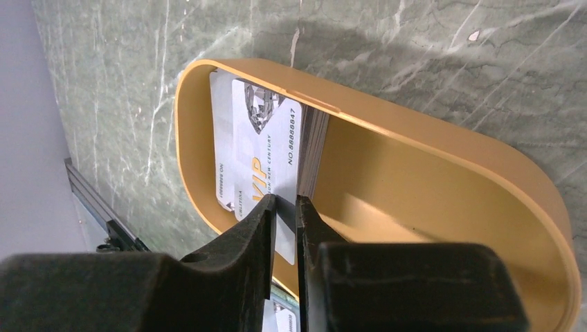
Operator: If I'm looking through this camera, how far away is the top card at (253, 152)?
A: 89 mm
B: 153 mm
Robot: B
Operator: The cards at (315, 152) and the orange tray at (443, 149): distance?
A: 35 mm
B: 53 mm
C: 79 mm
D: 23 mm
Robot: C
Operator: In this picture, how far from the camera is the cards at (315, 152)?
A: 104 mm
B: 68 mm
C: 159 mm
D: 45 mm
Robot: C
Operator: The orange tray at (443, 149) is how far from the camera?
A: 275 mm
B: 87 mm
C: 128 mm
D: 188 mm
Robot: B
